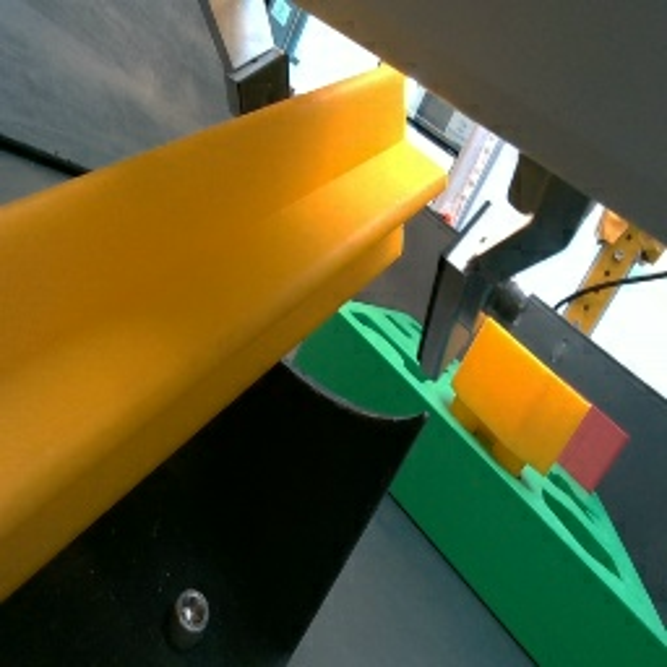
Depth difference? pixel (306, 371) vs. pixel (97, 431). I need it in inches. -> around 8.2 in
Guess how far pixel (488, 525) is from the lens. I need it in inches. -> around 8.9 in
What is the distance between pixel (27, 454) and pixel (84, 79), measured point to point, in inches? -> around 12.8 in
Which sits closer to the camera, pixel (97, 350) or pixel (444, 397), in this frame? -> pixel (97, 350)
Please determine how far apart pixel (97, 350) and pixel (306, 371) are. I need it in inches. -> around 8.1 in
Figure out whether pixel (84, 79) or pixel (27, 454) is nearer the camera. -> pixel (27, 454)
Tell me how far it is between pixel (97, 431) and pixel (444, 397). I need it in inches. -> around 9.3 in
